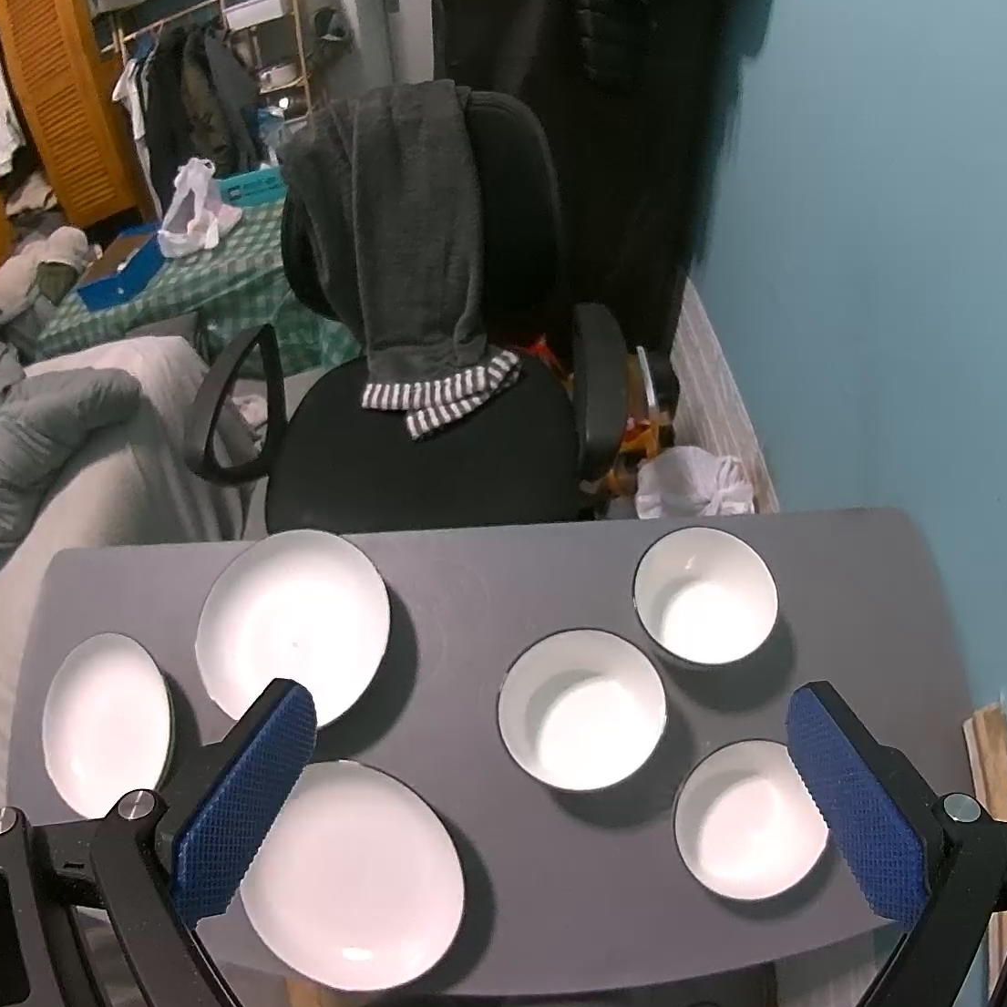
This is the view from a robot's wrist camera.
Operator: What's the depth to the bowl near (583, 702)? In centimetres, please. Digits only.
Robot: 39.6
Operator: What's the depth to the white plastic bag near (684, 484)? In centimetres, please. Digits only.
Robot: 88.9
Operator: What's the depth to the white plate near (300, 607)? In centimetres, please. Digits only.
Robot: 42.4
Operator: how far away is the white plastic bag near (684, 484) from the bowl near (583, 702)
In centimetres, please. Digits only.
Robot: 56.5
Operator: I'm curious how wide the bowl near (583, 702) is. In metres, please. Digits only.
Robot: 0.112
